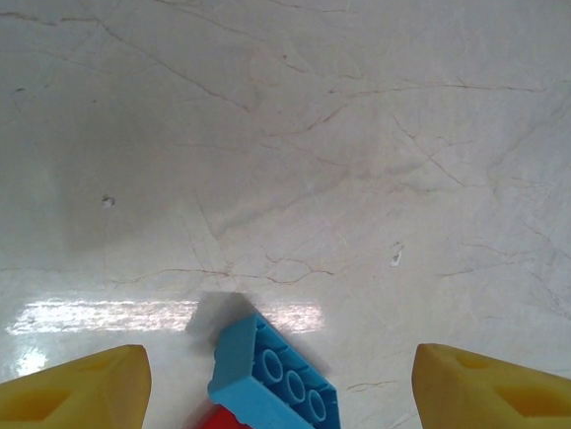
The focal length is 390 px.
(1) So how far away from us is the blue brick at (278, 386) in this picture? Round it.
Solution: Approximately 0.15 meters.
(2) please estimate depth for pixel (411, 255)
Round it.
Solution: Approximately 0.20 meters.
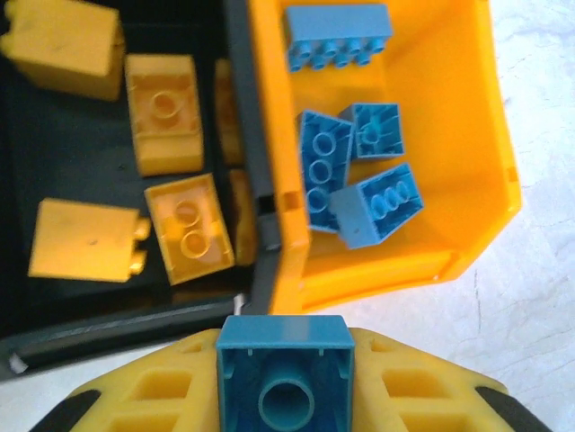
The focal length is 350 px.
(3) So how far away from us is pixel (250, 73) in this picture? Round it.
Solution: Approximately 0.13 meters.
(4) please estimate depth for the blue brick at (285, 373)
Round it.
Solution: Approximately 0.08 meters.
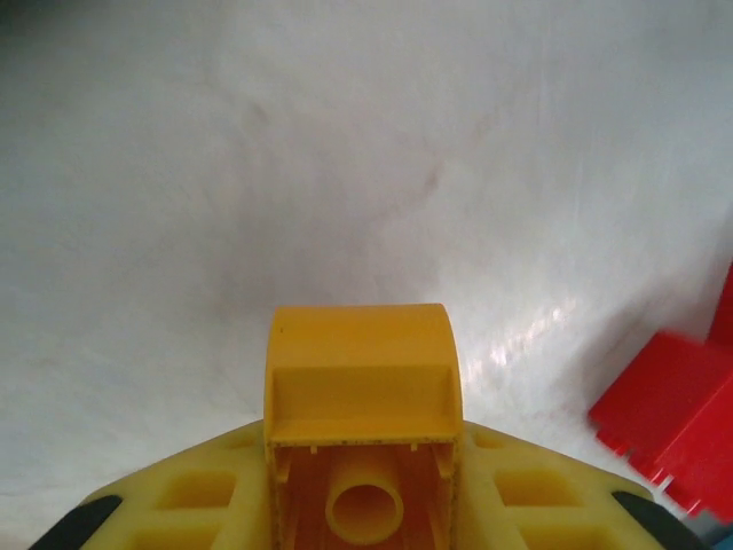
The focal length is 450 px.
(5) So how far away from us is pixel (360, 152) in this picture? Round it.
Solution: Approximately 0.13 meters.
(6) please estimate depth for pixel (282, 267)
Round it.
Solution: Approximately 0.14 meters.
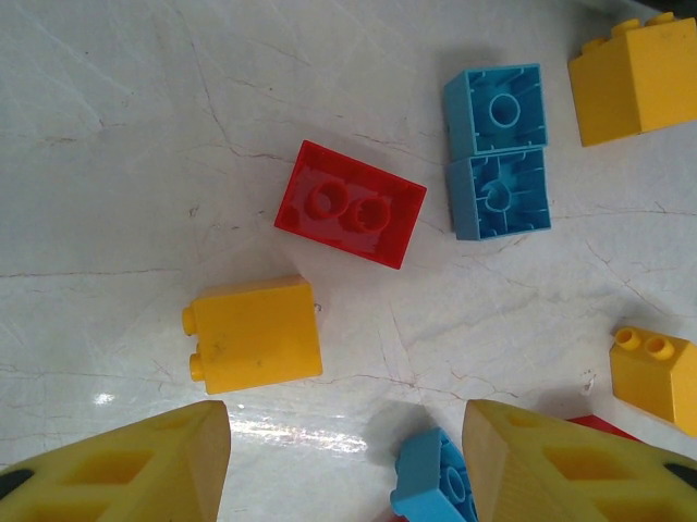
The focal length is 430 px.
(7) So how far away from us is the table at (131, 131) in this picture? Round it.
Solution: Approximately 0.16 meters.
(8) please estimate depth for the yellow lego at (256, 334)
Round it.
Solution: Approximately 0.14 meters.
